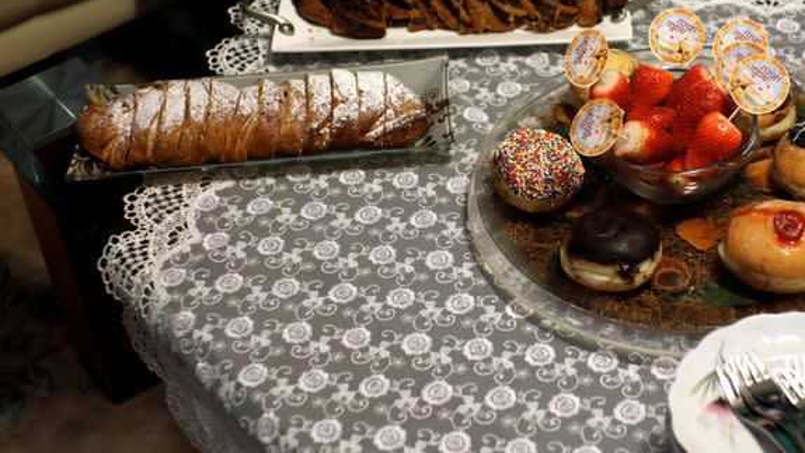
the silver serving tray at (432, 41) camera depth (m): 1.5
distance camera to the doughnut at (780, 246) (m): 1.2
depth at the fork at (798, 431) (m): 1.1
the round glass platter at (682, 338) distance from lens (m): 1.2
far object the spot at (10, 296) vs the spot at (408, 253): spot at (10, 296)
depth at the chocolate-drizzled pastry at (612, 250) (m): 1.2
